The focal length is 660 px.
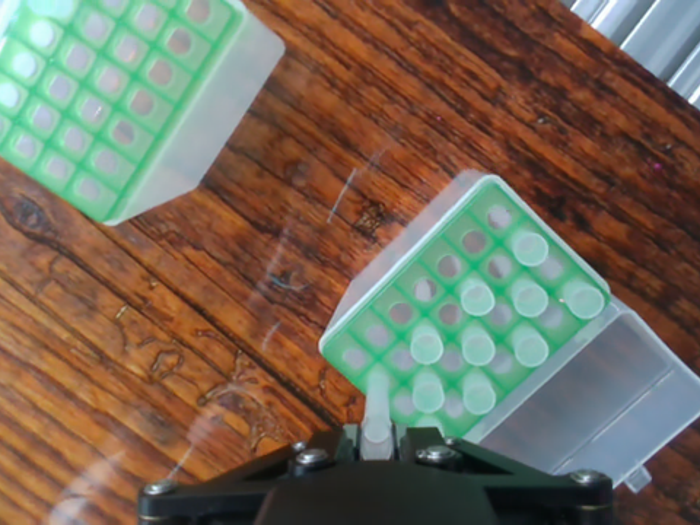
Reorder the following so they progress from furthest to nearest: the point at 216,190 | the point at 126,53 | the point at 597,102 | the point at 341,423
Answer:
the point at 341,423 → the point at 216,190 → the point at 597,102 → the point at 126,53

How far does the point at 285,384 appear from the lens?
0.48m

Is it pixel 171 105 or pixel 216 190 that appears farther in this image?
pixel 216 190

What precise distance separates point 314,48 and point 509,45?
0.13 meters

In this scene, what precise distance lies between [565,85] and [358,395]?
0.26 meters

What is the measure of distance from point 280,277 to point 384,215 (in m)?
0.09

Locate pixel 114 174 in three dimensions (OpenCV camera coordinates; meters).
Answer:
(-0.112, -0.042, 0.321)

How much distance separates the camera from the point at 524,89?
0.42 m

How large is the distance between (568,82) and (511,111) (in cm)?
4.0

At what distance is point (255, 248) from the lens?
462 mm

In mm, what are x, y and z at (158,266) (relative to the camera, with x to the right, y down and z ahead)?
(-134, 2, 471)

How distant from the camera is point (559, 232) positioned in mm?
441

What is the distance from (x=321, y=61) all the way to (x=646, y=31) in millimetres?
209

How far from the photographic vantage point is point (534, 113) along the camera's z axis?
1.395 feet

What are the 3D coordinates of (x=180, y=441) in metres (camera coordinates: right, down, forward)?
(-0.125, 0.132, 0.498)

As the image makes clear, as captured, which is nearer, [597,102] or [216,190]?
[597,102]

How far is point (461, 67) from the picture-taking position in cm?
42.4

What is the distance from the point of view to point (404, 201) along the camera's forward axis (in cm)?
44.5

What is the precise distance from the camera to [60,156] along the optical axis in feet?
1.05

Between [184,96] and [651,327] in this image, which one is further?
[651,327]

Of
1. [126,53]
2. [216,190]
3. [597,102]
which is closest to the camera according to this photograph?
[126,53]

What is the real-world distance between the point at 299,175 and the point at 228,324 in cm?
11.9

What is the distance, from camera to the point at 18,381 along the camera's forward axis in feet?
1.64
